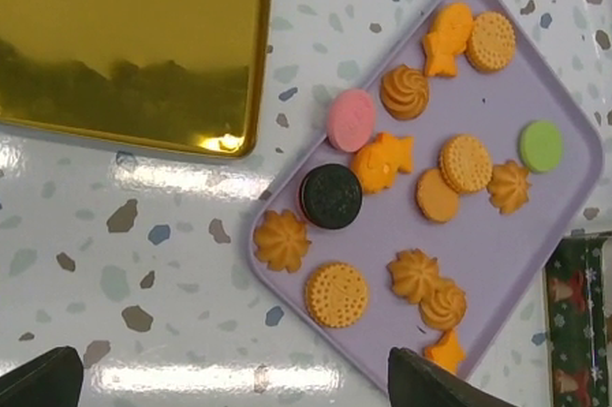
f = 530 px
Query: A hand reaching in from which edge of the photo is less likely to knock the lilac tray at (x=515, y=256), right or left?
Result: left
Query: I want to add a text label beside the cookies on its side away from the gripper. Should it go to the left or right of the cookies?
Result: right
